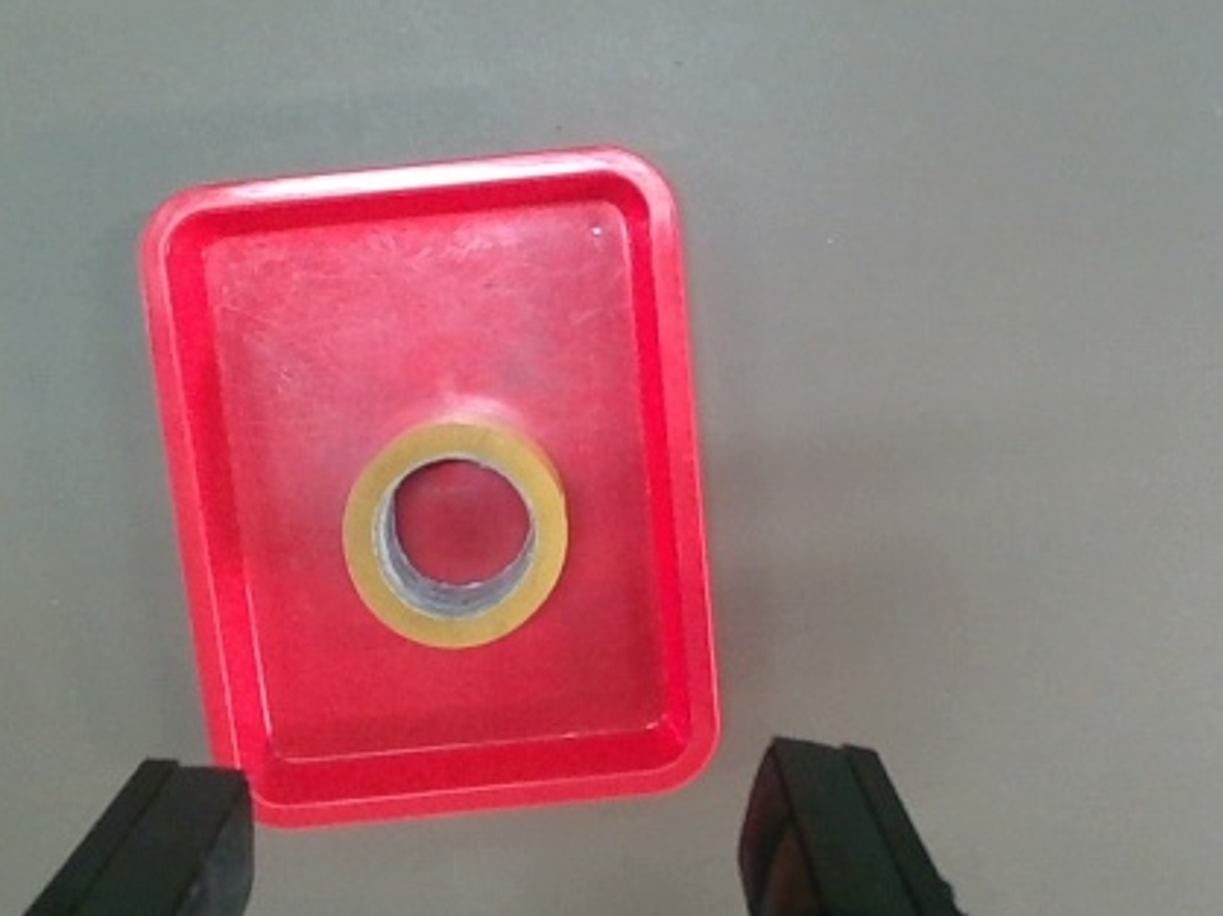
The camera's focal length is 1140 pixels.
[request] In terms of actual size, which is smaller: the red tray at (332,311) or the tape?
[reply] the tape
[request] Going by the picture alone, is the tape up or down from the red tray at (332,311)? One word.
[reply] down
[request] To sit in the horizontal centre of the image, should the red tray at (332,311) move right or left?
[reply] right
